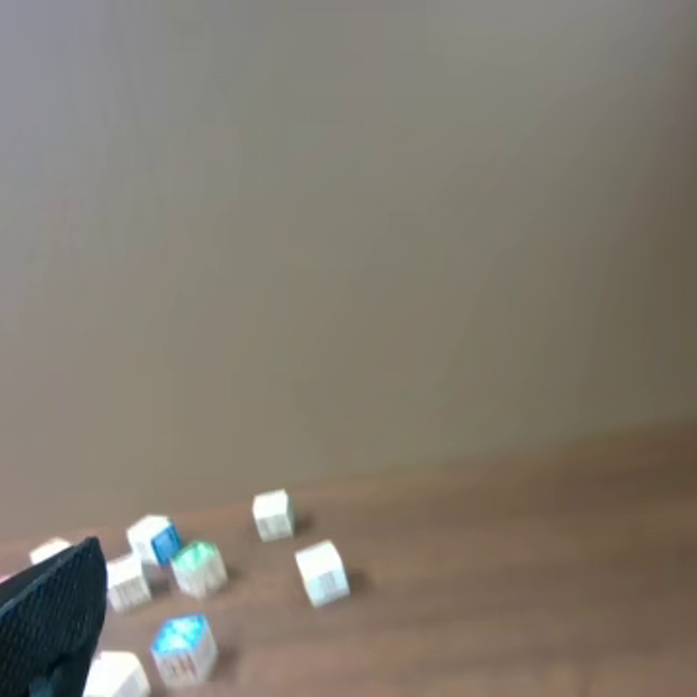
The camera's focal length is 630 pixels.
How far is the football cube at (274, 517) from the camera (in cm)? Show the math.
Real span ≈ 4.3 cm
Edge pixels: (268, 492), (279, 537)
Apparent span = √((279 - 268)² + (537 - 492)²) = 46 px
Depth = focal length · real span / apparent span = 630 · 4.3 / 46 = 58.9 cm
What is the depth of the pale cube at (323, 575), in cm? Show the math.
Real span ≈ 4.2 cm
Edge pixels: (312, 546), (332, 598)
Apparent span = √((332 - 312)² + (598 - 546)²) = 56 px
Depth = focal length · real span / apparent span = 630 · 4.2 / 56 = 47.2 cm
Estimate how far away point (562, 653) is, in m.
0.38
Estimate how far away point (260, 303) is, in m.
0.61
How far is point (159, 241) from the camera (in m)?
0.59
